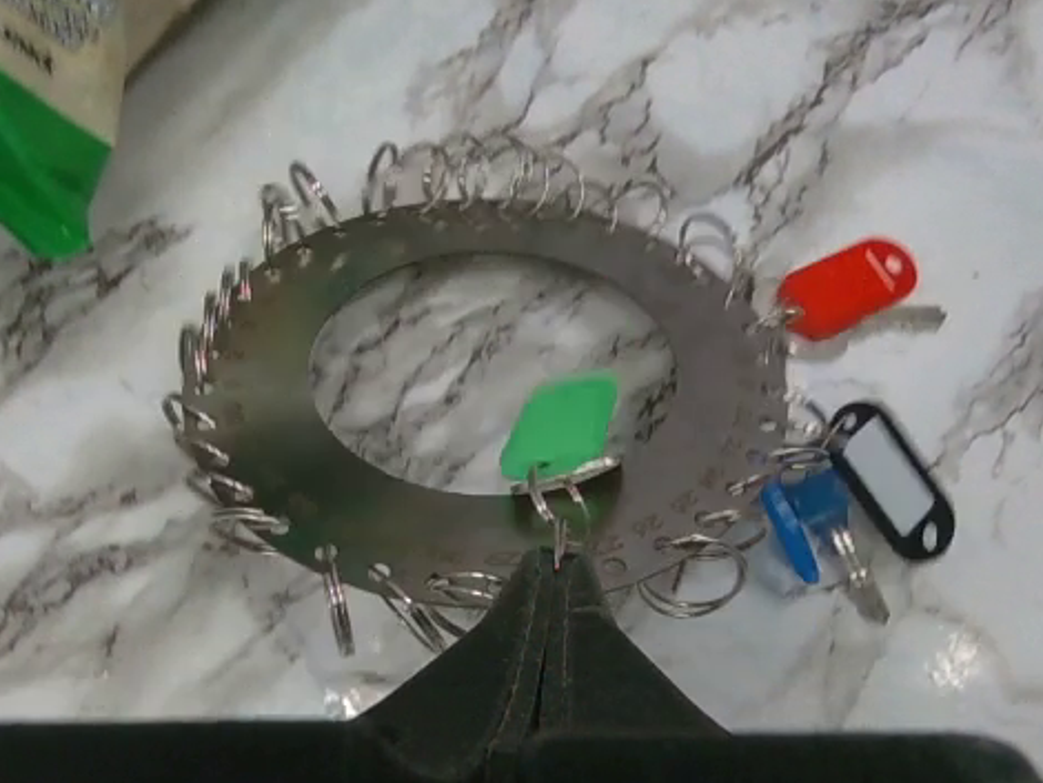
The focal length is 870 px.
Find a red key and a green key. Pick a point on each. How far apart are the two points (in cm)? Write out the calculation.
Red key: at (864, 278), depth ≈ 25.5 cm
Green key: at (562, 424), depth ≈ 22.9 cm
Gap across the image ≈ 9.8 cm
Depth gap = 25.5 - 22.9 = 2.6 cm
Distance = sqrt(gap across the image^2 + depth gap^2) = sqrt(9.8^2 + 2.6^2) = 10.1 cm
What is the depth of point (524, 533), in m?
0.21
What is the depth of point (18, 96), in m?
0.19
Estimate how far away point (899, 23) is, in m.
0.29
